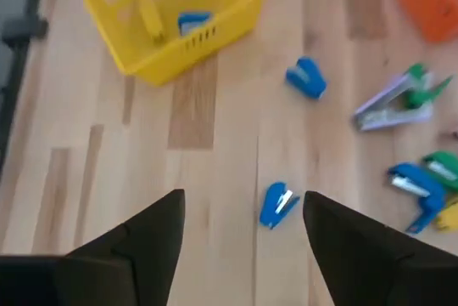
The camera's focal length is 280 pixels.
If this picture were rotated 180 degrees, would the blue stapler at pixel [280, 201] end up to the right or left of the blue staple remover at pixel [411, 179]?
Right
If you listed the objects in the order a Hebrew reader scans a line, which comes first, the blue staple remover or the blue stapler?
The blue staple remover
